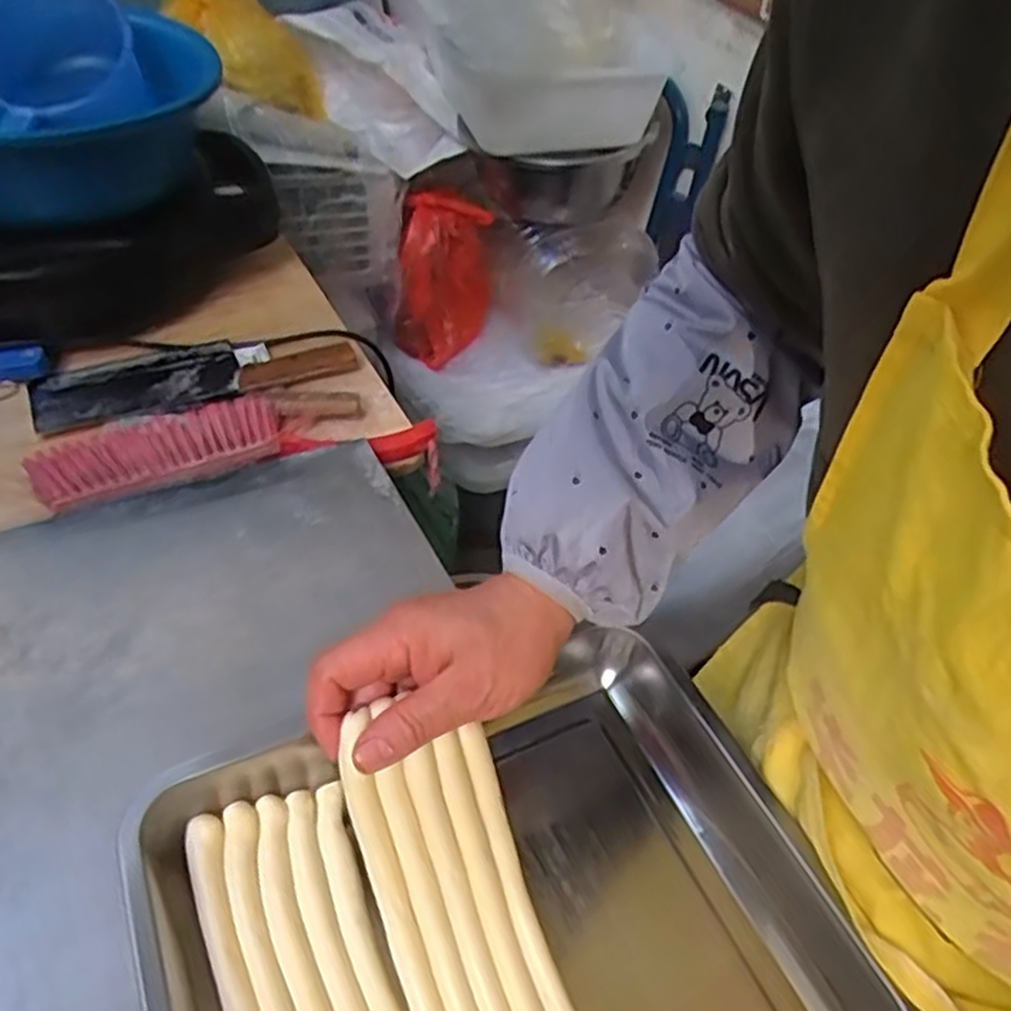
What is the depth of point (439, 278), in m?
1.291
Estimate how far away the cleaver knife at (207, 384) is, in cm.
81.6
